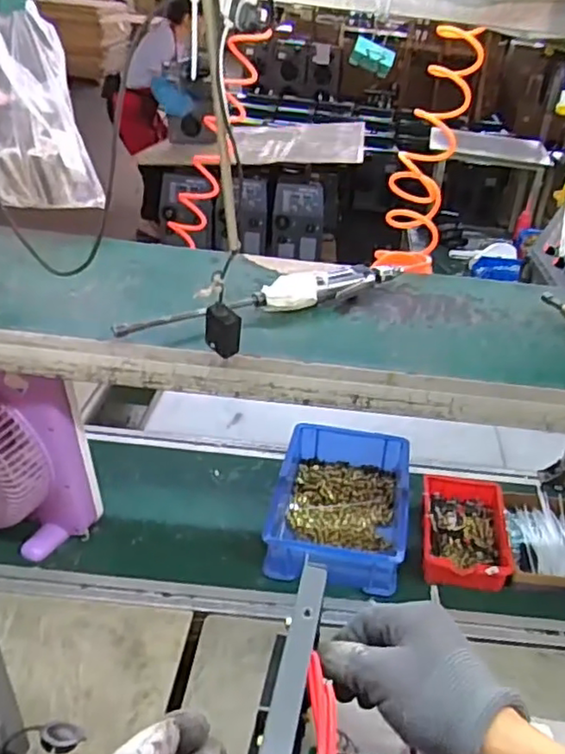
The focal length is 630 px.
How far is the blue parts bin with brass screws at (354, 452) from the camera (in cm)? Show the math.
Endpoints: (339, 427), (339, 585)
Real size ≈ 25.9 cm
Size in the image = 585 − 427 = 158 px
Distance = focal length × real size ÷ size in the image = 630 × 25.9 ÷ 158 = 103.3 cm
